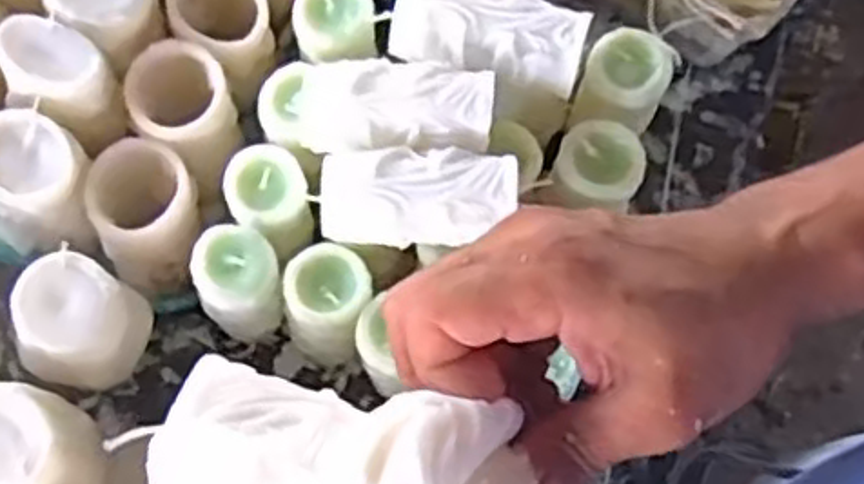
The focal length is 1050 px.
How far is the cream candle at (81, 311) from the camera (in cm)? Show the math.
Edge pixels: (9, 317), (154, 317)
Physical size ≈ 9.0 cm
Size in the image = 154 - 9 = 145 px
Depth = focal length · physical size / size in the image = 1050 · 9.0 / 145 = 65.2 cm
